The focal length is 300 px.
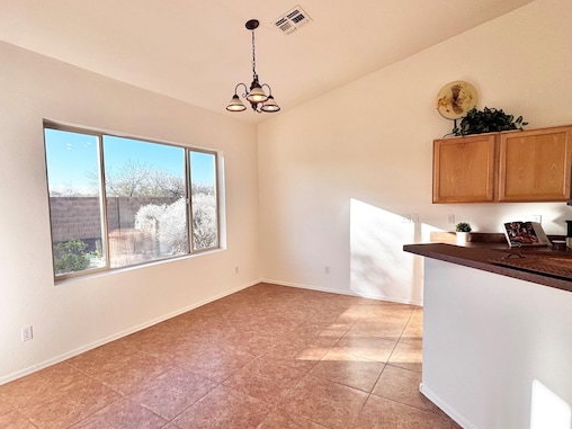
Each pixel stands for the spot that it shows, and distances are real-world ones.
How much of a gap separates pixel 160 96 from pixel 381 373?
3.81 metres

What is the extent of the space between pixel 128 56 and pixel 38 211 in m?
1.67

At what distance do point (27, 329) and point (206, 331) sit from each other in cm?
169

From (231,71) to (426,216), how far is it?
10.2 feet

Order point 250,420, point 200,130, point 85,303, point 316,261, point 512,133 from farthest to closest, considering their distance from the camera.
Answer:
point 316,261 → point 200,130 → point 512,133 → point 85,303 → point 250,420

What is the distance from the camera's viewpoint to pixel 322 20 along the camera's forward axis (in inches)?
118

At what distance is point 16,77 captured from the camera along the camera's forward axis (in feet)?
7.79

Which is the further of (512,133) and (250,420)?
(512,133)

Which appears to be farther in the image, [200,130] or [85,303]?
[200,130]

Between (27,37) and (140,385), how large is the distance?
9.76 ft

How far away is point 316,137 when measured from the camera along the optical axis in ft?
16.4

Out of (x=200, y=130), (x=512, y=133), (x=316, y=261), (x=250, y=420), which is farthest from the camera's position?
(x=316, y=261)

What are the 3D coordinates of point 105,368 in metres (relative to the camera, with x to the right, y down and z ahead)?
(-1.63, 1.39, 2.53)

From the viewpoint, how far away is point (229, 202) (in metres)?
4.81

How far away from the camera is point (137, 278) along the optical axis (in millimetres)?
3368

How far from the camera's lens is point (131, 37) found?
260 centimetres

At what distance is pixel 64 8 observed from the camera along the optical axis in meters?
2.15

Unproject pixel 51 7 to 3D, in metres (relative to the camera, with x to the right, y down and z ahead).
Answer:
(-1.73, -1.51, 2.11)

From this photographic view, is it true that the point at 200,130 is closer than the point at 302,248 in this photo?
Yes

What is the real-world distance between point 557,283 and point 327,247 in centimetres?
358

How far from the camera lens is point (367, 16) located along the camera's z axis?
122 inches

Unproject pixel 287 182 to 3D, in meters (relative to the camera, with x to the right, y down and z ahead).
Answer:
(0.00, -0.53, 5.26)

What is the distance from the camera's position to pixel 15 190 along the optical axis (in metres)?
2.36
